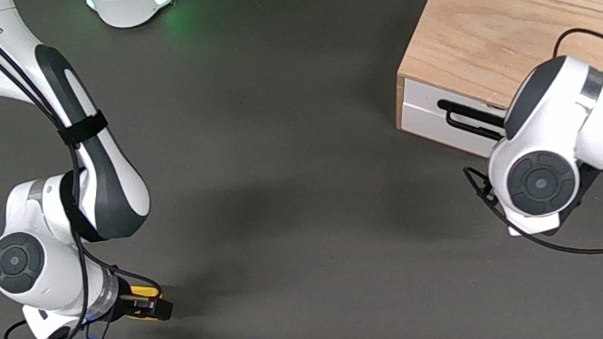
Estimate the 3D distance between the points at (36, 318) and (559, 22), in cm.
91.1
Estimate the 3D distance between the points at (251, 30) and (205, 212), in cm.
41.0
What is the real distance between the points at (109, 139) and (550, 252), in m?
0.751
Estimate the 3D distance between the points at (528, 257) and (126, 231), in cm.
67.6
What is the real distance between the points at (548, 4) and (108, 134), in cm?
72.1
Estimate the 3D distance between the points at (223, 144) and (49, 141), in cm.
35.3
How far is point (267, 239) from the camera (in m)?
1.090
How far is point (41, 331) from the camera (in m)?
0.799
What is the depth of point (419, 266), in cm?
106.3
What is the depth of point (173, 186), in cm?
113.4
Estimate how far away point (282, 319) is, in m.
1.039
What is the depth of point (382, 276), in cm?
105.8
